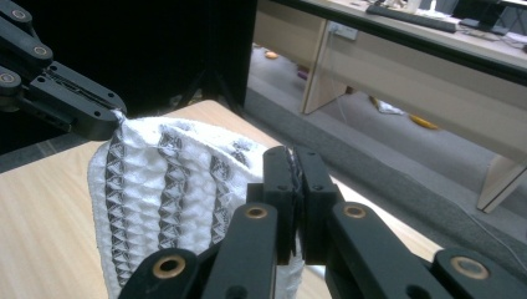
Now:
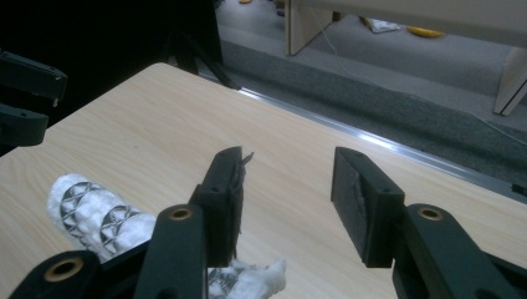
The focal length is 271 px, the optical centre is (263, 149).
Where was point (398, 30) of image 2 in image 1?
[401, 115]
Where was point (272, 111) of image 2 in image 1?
hidden
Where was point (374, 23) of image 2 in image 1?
[381, 104]
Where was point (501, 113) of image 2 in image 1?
[483, 210]
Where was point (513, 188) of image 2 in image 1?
hidden
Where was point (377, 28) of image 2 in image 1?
[383, 108]
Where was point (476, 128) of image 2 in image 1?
[460, 219]
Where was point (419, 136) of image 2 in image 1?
[409, 214]
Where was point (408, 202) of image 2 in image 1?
hidden
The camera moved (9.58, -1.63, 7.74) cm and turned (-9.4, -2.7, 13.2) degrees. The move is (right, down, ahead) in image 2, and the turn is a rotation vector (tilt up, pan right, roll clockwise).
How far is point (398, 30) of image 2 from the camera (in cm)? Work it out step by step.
Same point in image 1: (401, 115)
Lens distortion: small
Without the rotation = (401, 115) rotated by (9.4, 2.7, -13.2) degrees = (407, 32)
Shift in x = 407 - 398 = 9 px, too small to triangulate
Depth by eye ≈ 184.2 cm
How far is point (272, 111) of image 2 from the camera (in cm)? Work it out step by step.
Same point in image 1: hidden, so can't triangulate
Depth by eye ≈ 48.6 cm
